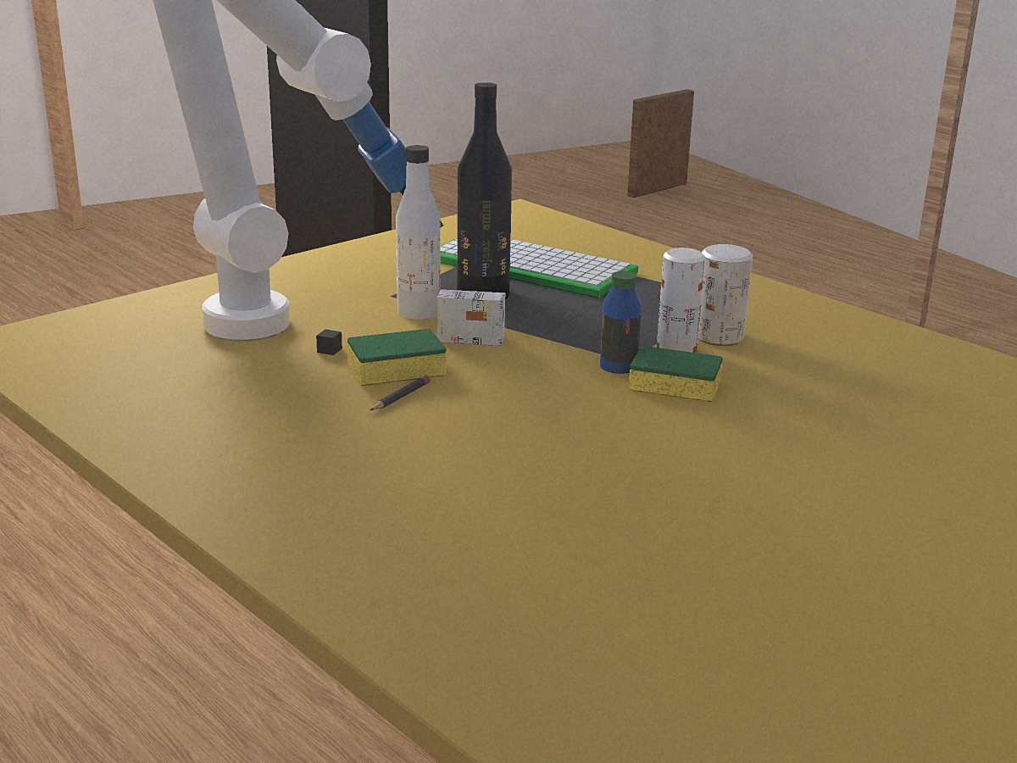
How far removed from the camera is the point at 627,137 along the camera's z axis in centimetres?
590.4

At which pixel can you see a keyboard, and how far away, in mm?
[554, 267], 1895 mm

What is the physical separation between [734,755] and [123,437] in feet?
2.55

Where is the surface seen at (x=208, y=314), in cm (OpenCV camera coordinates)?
(-39.2, -8.7, 165.5)

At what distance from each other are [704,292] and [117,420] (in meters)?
0.75

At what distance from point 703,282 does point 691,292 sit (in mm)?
24

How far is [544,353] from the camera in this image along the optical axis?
163.8 cm

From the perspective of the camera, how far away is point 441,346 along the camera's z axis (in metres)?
1.56

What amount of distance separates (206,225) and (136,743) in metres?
0.94

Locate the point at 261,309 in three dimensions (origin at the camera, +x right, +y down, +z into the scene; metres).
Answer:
(-0.325, -0.094, 1.664)

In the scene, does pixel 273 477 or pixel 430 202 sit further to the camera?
pixel 430 202

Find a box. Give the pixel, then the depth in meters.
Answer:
(471, 317), 1.646 meters

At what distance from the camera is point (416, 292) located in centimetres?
172.2

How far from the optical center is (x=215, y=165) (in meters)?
1.57

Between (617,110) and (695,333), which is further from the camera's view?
(617,110)

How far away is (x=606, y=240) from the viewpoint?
2.08 metres

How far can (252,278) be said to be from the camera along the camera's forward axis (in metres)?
1.65

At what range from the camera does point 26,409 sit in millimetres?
1458

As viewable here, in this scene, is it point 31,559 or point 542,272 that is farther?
point 31,559
